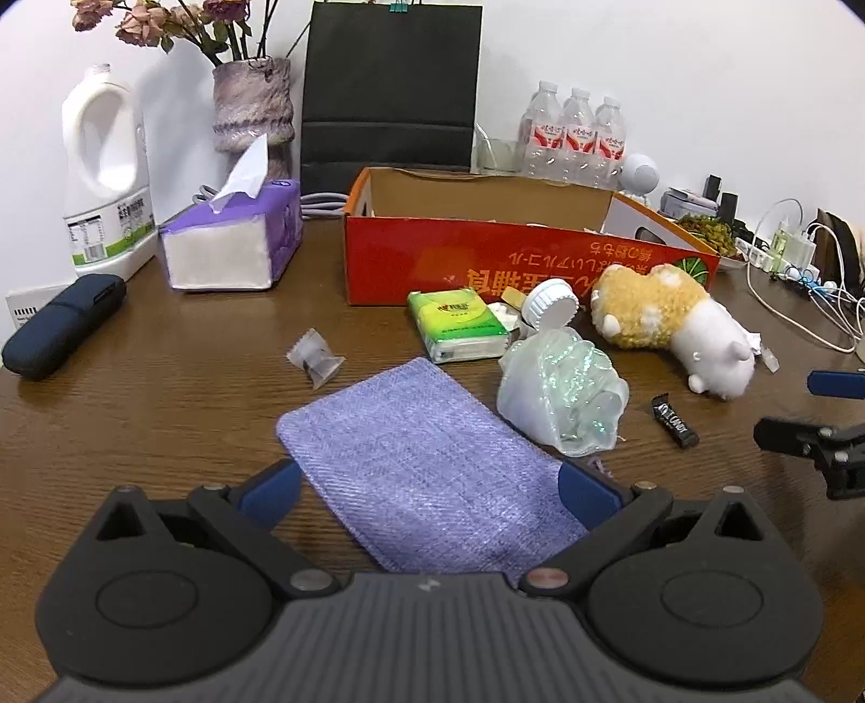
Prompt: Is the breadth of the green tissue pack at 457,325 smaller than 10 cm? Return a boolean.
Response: true

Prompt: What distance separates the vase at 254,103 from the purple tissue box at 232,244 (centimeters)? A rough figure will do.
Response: Roughly 35 cm in a straight line.

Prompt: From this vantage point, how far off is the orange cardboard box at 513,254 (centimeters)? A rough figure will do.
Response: I'd estimate 28 cm.

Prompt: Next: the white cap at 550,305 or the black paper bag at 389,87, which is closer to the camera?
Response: That's the white cap.

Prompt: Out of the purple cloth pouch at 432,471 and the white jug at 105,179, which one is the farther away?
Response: The white jug lies farther out.

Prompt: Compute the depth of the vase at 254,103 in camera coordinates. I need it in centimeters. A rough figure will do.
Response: It's 46 cm away.

